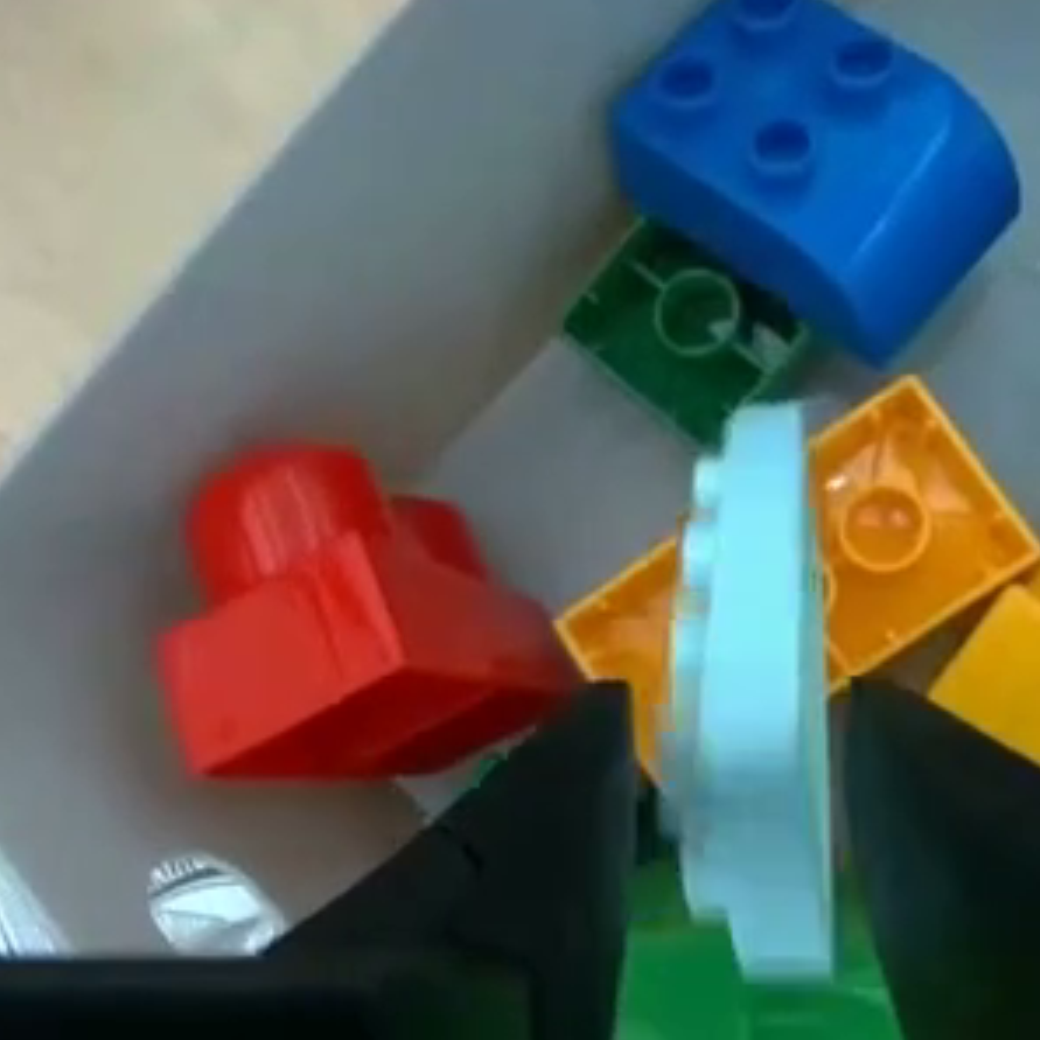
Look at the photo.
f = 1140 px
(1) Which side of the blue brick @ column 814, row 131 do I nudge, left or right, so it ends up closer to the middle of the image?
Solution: Right
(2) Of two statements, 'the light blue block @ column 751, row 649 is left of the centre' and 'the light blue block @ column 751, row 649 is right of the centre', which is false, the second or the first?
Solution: The first
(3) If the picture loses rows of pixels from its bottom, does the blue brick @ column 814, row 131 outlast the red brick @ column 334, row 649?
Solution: Yes
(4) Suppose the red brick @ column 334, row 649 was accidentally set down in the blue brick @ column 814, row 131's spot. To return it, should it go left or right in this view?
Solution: Left
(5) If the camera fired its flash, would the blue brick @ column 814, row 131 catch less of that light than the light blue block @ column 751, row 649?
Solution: Yes
